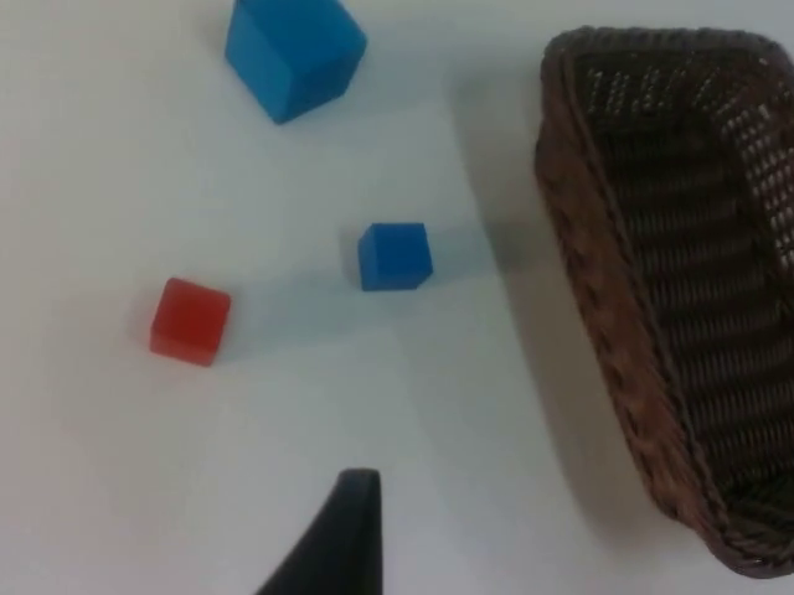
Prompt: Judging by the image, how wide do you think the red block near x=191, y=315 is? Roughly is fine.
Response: roughly 3 centimetres

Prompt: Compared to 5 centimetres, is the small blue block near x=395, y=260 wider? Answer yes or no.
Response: no

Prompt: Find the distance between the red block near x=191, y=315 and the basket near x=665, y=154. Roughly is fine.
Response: roughly 31 centimetres

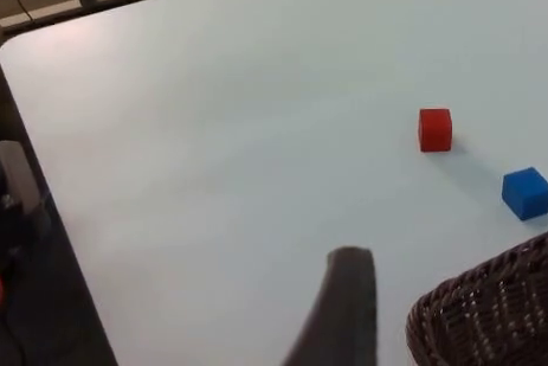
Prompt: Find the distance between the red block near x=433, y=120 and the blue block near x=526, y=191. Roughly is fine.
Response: roughly 11 centimetres

